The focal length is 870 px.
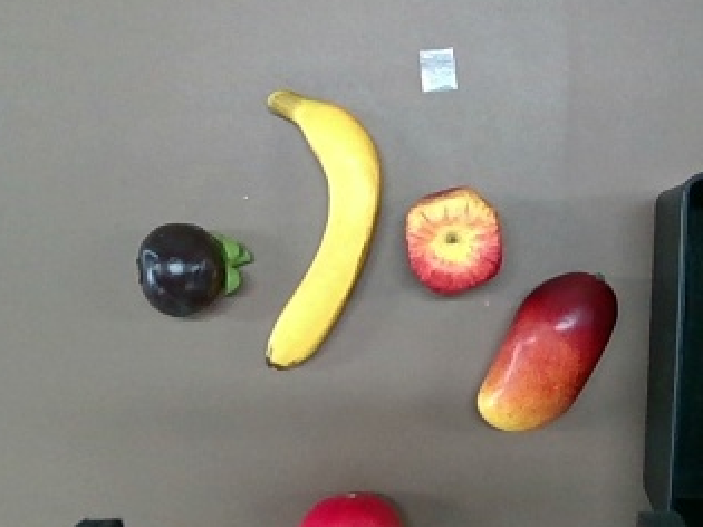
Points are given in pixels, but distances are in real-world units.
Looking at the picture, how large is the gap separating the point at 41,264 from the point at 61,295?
0.086 feet

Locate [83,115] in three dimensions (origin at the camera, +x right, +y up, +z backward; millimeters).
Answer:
(-187, 105, -626)

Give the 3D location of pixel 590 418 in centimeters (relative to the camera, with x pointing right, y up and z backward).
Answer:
(17.0, -11.0, -60.9)

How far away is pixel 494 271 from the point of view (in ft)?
1.84

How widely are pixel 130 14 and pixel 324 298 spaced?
9.58 inches

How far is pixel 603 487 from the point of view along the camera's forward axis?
0.61m

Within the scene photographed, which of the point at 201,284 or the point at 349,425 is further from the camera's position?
the point at 349,425

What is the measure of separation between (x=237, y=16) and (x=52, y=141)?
0.518ft

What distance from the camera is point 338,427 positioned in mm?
626

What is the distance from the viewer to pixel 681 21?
0.58 metres

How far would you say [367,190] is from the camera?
1.908 feet

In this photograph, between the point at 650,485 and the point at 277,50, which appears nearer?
the point at 650,485

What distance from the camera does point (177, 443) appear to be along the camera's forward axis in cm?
63.8

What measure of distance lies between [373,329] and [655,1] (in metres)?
0.31

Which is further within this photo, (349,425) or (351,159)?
(349,425)

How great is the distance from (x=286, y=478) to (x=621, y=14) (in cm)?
40.6

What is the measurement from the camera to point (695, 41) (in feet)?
1.91

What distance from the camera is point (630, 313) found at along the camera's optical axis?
600 millimetres

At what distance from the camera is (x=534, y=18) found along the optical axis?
59.1cm

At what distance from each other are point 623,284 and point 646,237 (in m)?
0.04

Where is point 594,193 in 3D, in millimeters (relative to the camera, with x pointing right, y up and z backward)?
(172, 50, -597)
